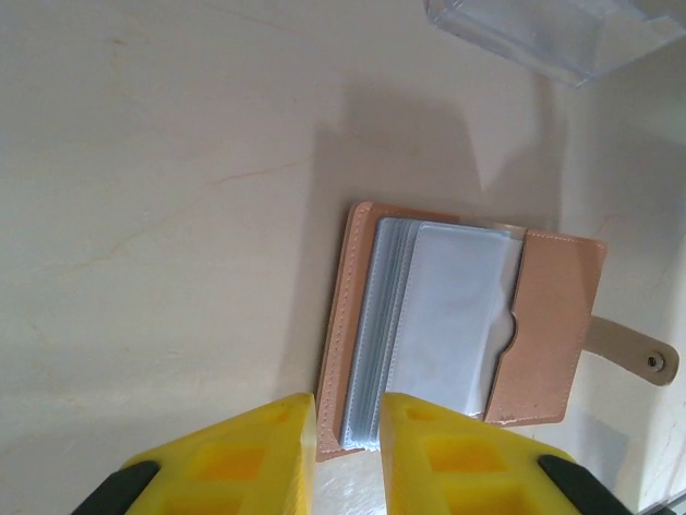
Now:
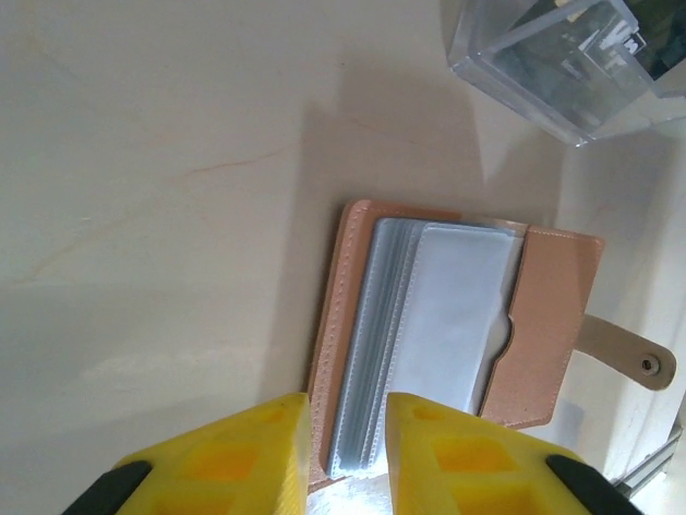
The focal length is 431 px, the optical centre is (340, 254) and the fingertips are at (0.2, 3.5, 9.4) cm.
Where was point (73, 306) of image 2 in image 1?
[137, 280]
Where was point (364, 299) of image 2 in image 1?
[370, 287]
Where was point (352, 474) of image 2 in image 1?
[363, 446]
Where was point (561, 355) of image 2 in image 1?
[569, 354]
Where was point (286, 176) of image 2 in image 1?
[301, 182]
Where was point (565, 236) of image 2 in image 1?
[565, 239]
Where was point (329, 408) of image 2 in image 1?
[341, 384]
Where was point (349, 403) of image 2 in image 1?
[358, 380]
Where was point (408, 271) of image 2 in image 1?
[407, 263]
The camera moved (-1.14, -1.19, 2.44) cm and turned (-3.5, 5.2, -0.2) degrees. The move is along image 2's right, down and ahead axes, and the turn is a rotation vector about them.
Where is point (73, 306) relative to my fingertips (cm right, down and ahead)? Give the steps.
In image 1: (137, 280)
Lens distortion: small
With the camera's turn undone = (137, 280) rotated by (3.5, -5.2, 0.2) degrees = (87, 253)
Disparity in y = 253 - 306 = -53 px
Pixels from centre = 253 - 254 = -1 px
Depth = (focal length * move down - pixels from centre * move ahead) / disparity = (431 * (-1.19) - (-1) * 2.44) / (-53) = (-512.89 - (-2.44)) / (-53) = -510.45 / (-53) = 9.6 cm
Right of the camera = (x - centre x) * depth / focal length = (73 - 340) * 9.6 / 431 = -5.9 cm
Down from the camera = (y - centre y) * depth / focal length = (306 - 254) * 9.6 / 431 = 1.2 cm
From the fingertips = (right, down, depth) - fingertips = (-5.9, 1.2, 9.6) - (0.2, 3.5, 9.4) = (-6.1, -2.3, 0.2) cm
Between the fingers? no
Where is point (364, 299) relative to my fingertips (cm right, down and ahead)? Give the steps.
In image 1: (370, 287)
Lens distortion: small
With the camera's turn undone = (370, 287) rotated by (3.5, -5.2, 0.2) degrees = (331, 261)
Disparity in y = 261 - 299 = -38 px
Pixels from centre = 261 - 254 = 7 px
Depth = (focal length * move down - pixels from centre * move ahead) / disparity = (431 * (-1.19) - 7 * 2.44) / (-38) = (-512.89 - 17.08) / (-38) = -529.97 / (-38) = 13.9 cm
Right of the camera = (x - centre x) * depth / focal length = (364 - 340) * 13.9 / 431 = 0.8 cm
Down from the camera = (y - centre y) * depth / focal length = (299 - 254) * 13.9 / 431 = 1.5 cm
From the fingertips = (right, down, depth) - fingertips = (0.8, 1.5, 13.9) - (0.2, 3.5, 9.4) = (0.6, -2.0, 4.5) cm
Between the fingers? no
